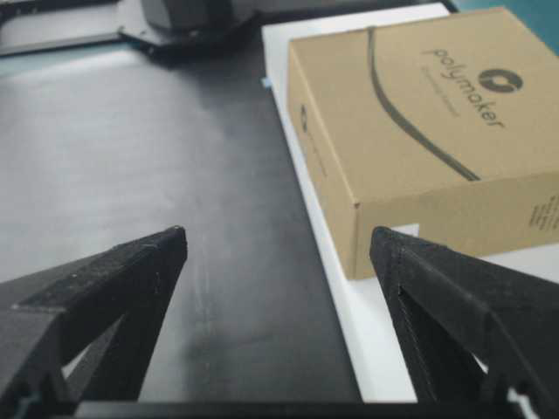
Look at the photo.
Prompt: Distance of pixel 517,251 from the lens? No need to be exact. Write numbers in words.
Response: sixteen inches

Prompt: Distance of pixel 77,92 relative to pixel 19,50? No need to be exact. Write numbers in words.
Response: six inches

Prompt: distance from camera to pixel 77,92? No need to be exact. Write numbers in words.
Response: twenty-six inches

Prompt: distance from camera to pixel 145,142? No need to be exact. Write numbers in words.
Response: twenty-three inches

Prompt: What is the depth value of pixel 372,308? No need to be exact. Write numbers in words.
Response: sixteen inches

Prompt: Determine whether pixel 19,50 is positioned at a distance of less than 15 inches from the camera.
Response: no

Prompt: What is the depth value of pixel 180,63? No need to be exact. Write numbers in words.
Response: twenty-seven inches

Prompt: What distance separates pixel 521,77 from the camera? No need to be exact. Write numbers in words.
Response: seventeen inches

